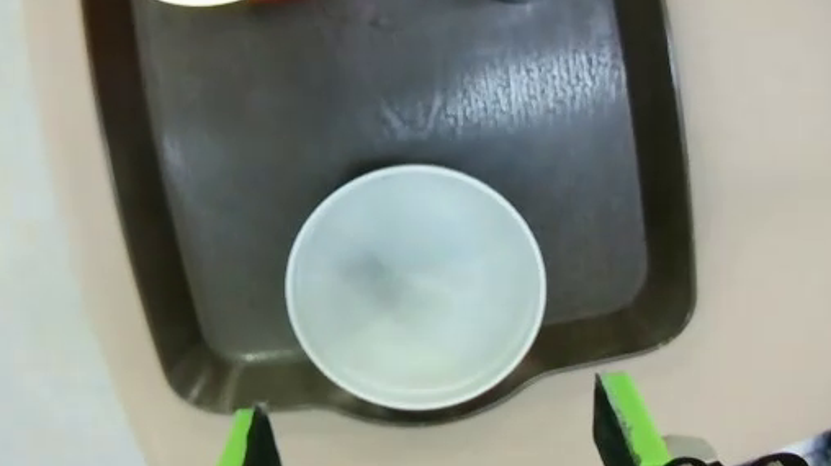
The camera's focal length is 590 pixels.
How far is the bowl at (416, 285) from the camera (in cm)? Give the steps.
True size ≈ 12.3 cm
Opposite edges: (415, 165), (415, 411)
Size in pixels = 411 - 165 = 246 px
Depth = focal length × true size / size in pixels = 590 × 12.3 / 246 = 29.5 cm
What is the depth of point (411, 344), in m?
0.298
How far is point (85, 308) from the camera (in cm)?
31.4
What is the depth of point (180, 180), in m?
0.297
